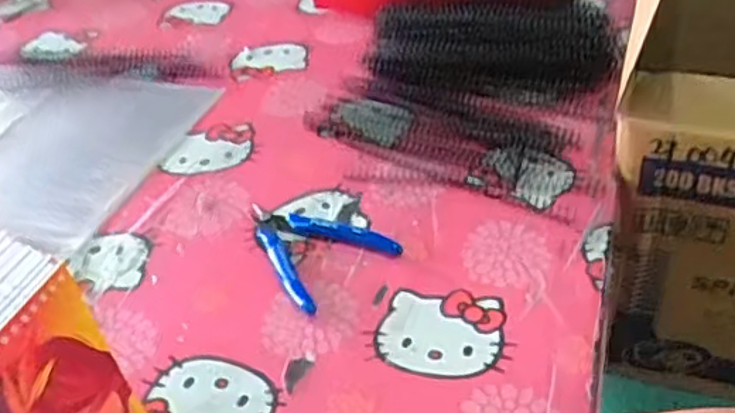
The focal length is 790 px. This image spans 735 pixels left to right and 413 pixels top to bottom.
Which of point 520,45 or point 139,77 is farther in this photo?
point 139,77

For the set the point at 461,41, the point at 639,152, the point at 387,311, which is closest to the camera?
the point at 387,311

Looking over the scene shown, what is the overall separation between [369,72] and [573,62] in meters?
0.184

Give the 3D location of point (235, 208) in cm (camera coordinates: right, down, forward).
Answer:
(-10.3, 0.2, 61.9)

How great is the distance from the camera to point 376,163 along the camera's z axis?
650 millimetres

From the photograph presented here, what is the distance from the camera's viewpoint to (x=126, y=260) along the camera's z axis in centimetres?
57.9

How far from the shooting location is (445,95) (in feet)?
2.309

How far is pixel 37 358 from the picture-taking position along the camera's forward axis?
353 mm

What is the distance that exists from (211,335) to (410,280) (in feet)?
0.449

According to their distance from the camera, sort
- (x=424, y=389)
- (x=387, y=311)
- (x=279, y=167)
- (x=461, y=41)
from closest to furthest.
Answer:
(x=424, y=389) < (x=387, y=311) < (x=279, y=167) < (x=461, y=41)

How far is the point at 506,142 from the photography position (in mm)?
646

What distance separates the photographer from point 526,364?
474 mm

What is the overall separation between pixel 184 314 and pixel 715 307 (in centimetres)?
43.4

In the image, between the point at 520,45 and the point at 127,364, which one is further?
the point at 520,45

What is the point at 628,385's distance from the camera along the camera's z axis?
75.8 centimetres

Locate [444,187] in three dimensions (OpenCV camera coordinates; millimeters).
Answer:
(60, -15, 617)

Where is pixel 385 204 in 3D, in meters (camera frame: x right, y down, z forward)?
(0.014, -0.002, 0.613)

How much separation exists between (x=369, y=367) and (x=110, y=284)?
20.2cm

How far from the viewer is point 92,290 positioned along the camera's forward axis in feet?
1.837

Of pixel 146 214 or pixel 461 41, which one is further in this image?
pixel 461 41

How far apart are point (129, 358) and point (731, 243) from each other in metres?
0.456

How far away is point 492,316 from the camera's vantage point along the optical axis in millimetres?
509

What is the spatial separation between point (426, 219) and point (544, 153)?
12.0cm
